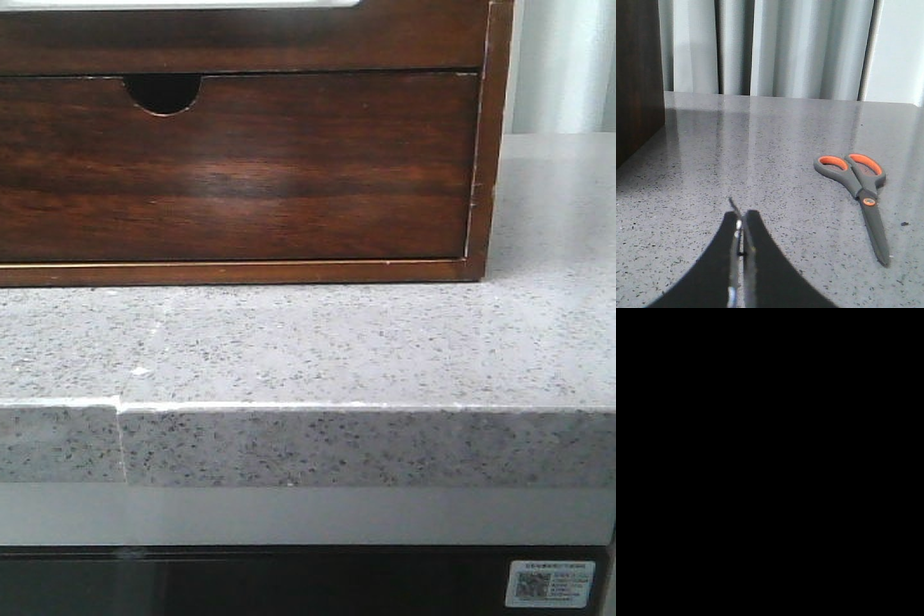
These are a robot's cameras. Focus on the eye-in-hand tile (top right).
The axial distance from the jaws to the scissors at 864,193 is 18.7cm.
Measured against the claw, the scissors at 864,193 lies right.
